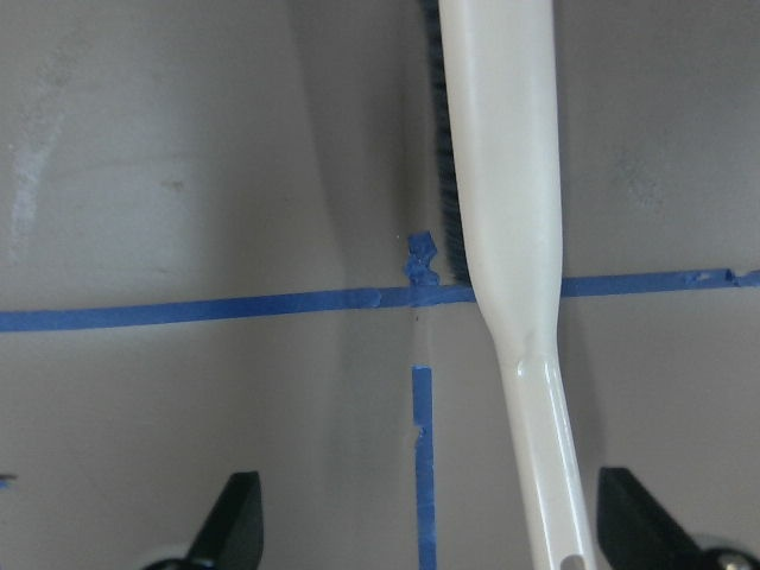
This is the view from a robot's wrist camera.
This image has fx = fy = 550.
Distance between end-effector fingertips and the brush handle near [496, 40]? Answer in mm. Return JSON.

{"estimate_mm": 150}

